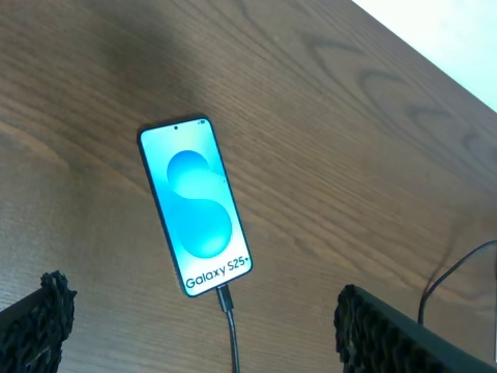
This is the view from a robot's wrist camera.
1. Edge to edge, how wide is the phone at <182, 160>? Answer in centimetres. Return JSON.
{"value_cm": 7.3}
